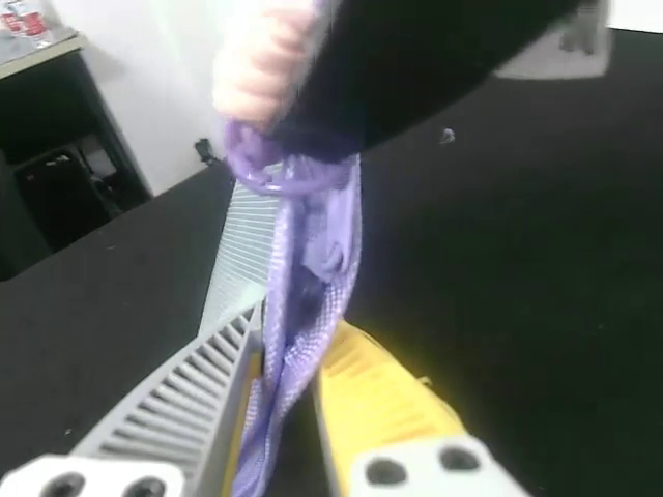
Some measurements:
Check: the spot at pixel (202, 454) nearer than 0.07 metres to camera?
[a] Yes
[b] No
[b] No
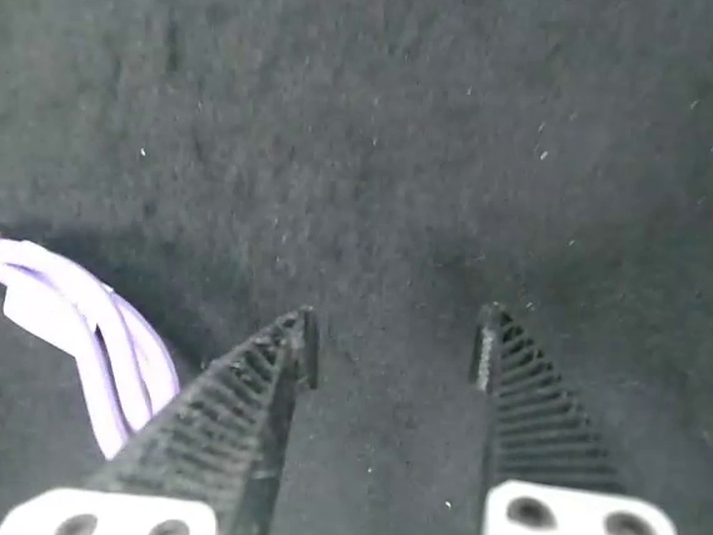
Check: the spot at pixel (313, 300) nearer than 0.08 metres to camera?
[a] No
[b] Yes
[a] No
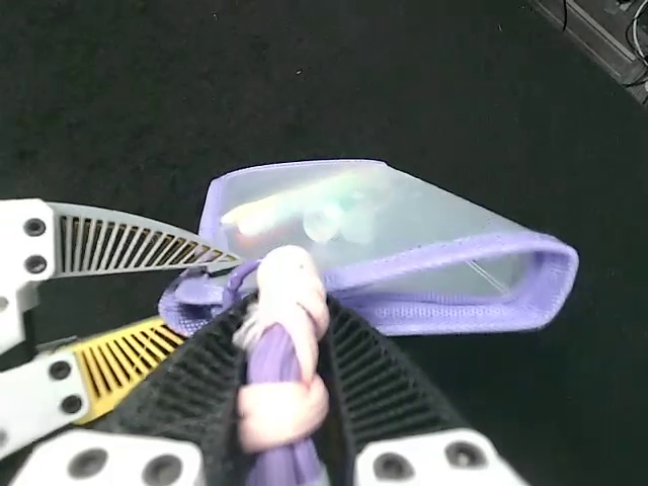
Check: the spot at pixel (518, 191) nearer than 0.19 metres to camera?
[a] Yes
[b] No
[b] No
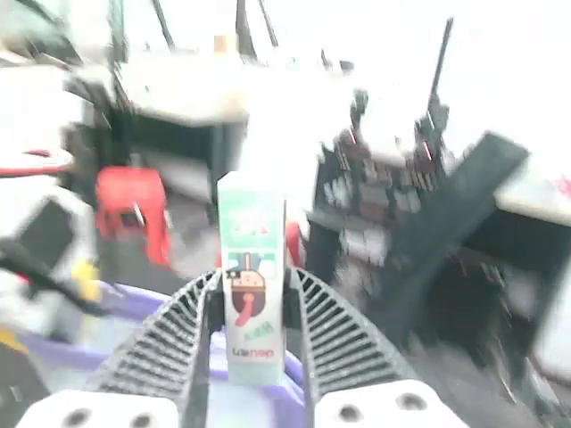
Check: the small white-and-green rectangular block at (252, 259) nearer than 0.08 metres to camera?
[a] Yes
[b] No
[b] No
